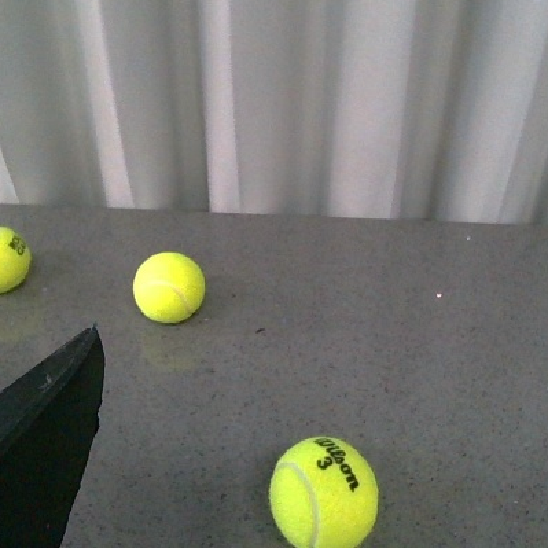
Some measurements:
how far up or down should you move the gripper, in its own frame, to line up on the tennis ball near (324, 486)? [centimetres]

It's 22.1 centimetres down.

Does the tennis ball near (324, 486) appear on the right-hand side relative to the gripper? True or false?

True

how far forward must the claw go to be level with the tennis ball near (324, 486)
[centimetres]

Estimated 12.3 centimetres.

